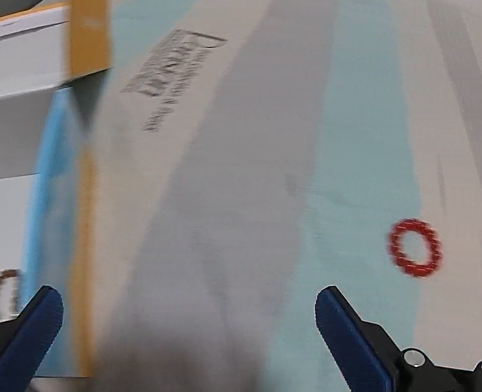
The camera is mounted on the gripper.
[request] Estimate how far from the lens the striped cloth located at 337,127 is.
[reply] approximately 409 mm
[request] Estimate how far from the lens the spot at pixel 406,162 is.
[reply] approximately 394 mm
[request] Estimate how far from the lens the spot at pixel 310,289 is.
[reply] approximately 285 mm
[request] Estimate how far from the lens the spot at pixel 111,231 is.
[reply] approximately 290 mm
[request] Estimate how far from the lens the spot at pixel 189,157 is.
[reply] approximately 346 mm
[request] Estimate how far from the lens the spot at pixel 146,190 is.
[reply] approximately 317 mm
